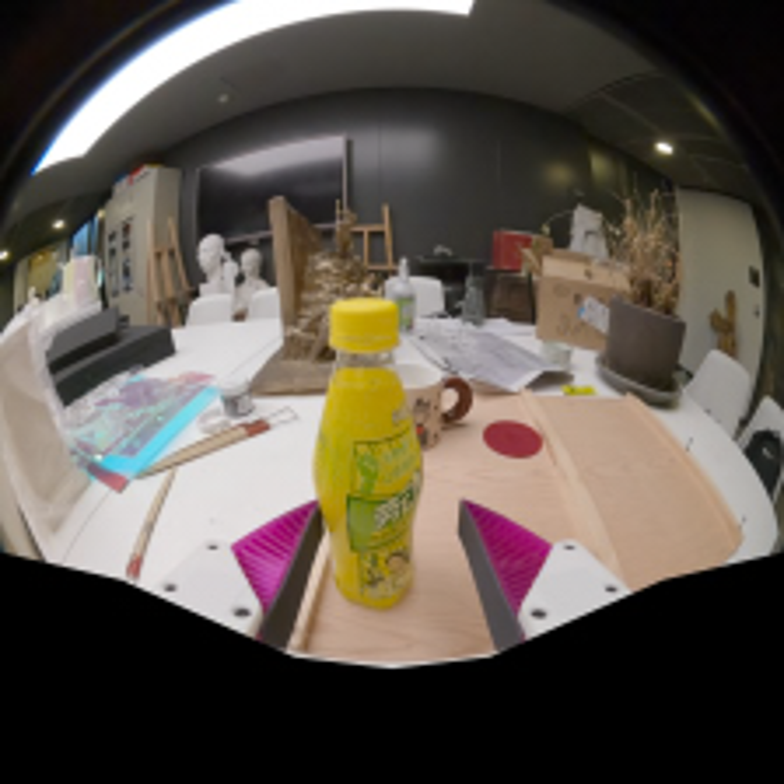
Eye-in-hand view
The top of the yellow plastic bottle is 23 cm above the table.
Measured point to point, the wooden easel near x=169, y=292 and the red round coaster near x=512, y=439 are 297 cm apart.
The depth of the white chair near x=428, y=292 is 178 cm.
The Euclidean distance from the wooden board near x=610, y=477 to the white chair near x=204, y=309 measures 208 cm.
